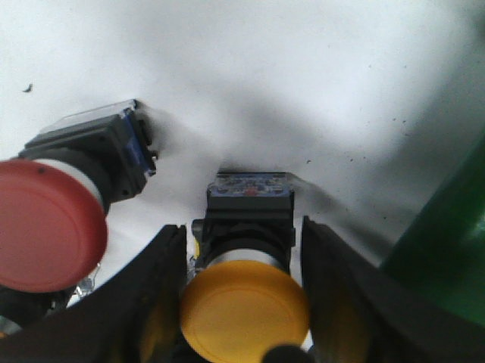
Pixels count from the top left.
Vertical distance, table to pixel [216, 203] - 39 mm
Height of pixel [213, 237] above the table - 49 mm
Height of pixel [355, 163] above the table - 0 mm
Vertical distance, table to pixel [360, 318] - 100 mm
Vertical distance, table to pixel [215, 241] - 50 mm
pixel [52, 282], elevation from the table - 76 mm
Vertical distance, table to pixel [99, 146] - 38 mm
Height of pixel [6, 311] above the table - 55 mm
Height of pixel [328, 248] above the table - 74 mm
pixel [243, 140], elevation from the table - 0 mm
